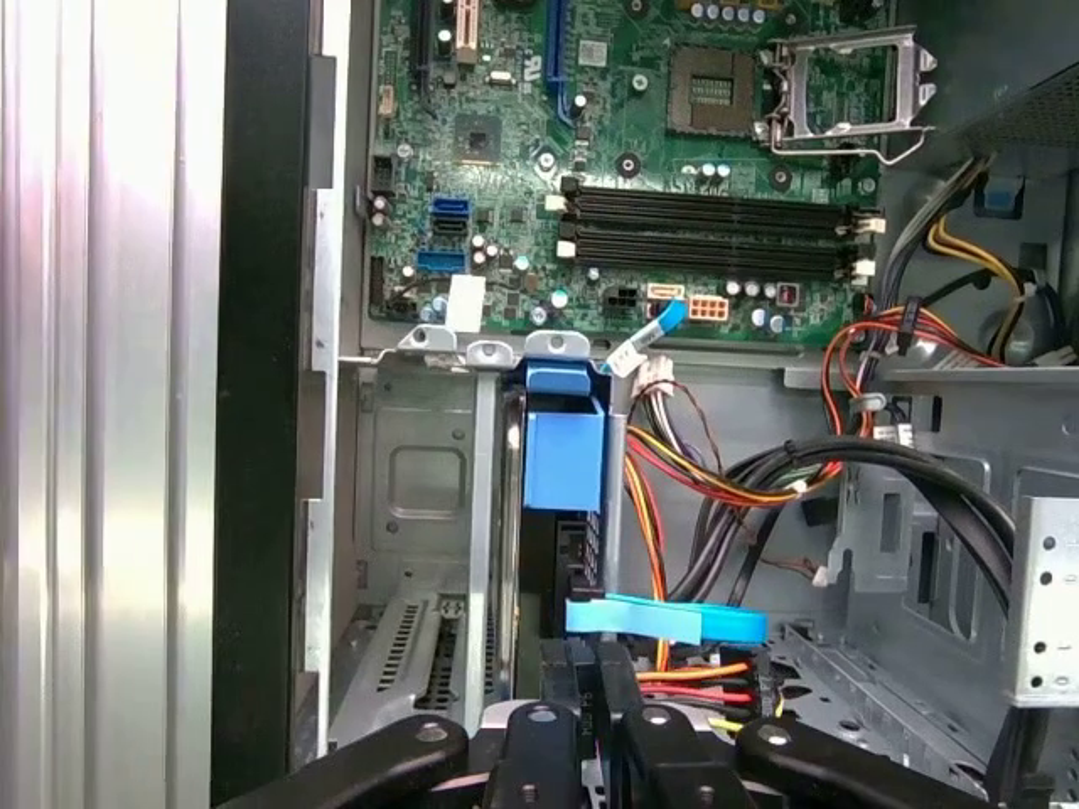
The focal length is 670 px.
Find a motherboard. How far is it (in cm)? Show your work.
Location: (567, 155)
Opposite edges: (371, 156), (877, 174)
Size in pixels = √((877 - 371)² + (174 - 156)²) = 506 px
Actual size ≈ 24.1 cm
Distance = focal length × actual size / size in pixels = 670 × 24.1 / 506 = 31.9 cm
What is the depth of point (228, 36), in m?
0.153
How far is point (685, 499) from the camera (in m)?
0.339
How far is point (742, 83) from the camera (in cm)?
31.4
